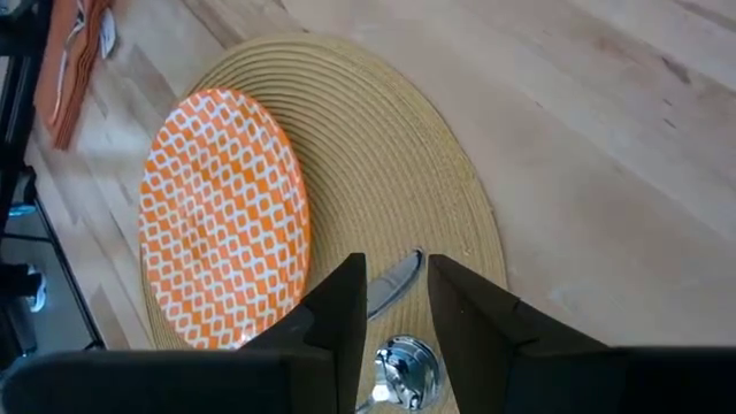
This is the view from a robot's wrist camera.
<question>Estimate how much forward motion is left before the fingertips draw level with the knife @ (389, 286). Measure in inches. Digits only.</question>
<answer>4.1</answer>
<question>gripper axis vs the tan placemat @ (397, 196): inside 1.4 inches?</question>
<answer>Yes.</answer>
